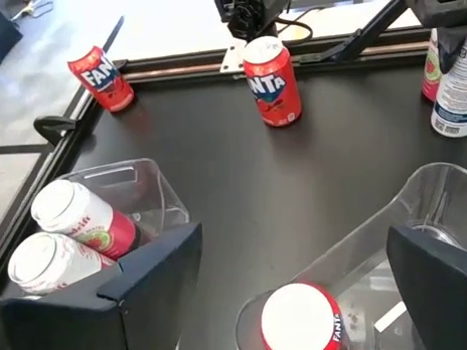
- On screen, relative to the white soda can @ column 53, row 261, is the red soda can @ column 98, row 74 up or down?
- Up.
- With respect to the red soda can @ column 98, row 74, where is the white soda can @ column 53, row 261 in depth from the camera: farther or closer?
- Closer.
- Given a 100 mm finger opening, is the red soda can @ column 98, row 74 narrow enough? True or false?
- True.
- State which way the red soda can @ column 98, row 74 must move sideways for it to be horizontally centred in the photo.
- Right.
